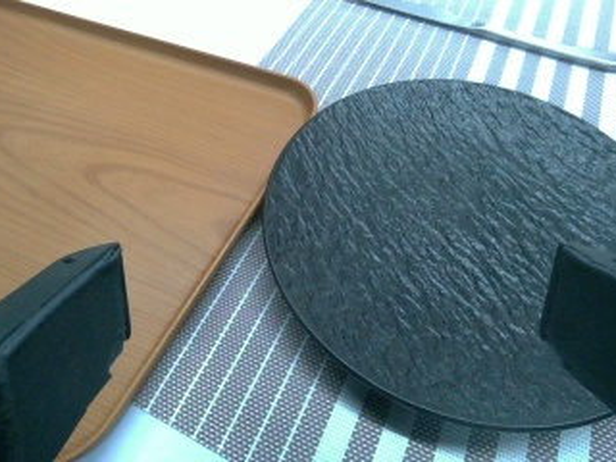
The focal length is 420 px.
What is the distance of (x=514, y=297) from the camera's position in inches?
7.91

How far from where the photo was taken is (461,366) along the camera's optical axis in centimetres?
17.9

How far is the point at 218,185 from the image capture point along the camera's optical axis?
253 mm

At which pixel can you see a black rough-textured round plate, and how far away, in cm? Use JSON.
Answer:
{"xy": [472, 239], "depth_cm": 21.9}

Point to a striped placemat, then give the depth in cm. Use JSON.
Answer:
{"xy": [253, 376], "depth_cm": 19.5}

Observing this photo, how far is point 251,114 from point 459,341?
0.20 metres

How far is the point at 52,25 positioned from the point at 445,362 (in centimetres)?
40.2

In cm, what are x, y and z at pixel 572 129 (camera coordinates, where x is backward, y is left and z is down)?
(-25.0, -15.5, -5.9)

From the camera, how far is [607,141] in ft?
0.80

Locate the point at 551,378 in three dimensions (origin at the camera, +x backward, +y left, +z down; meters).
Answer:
(-0.176, -0.101, 0.061)

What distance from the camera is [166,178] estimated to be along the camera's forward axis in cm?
25.6

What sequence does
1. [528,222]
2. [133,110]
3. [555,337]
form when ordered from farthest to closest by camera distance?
[133,110]
[528,222]
[555,337]

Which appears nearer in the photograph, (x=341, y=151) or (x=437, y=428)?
(x=437, y=428)

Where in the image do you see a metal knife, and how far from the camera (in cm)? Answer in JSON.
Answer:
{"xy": [513, 37], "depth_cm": 33.1}

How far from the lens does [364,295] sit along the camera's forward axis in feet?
0.65

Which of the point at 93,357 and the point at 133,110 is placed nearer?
the point at 93,357

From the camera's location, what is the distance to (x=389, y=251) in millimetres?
216

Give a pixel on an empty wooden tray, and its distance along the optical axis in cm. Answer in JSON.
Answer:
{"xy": [31, 145], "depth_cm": 27.3}

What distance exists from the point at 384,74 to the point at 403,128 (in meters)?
0.08

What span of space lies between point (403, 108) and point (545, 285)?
13.2 cm

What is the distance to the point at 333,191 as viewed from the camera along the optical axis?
0.23 m
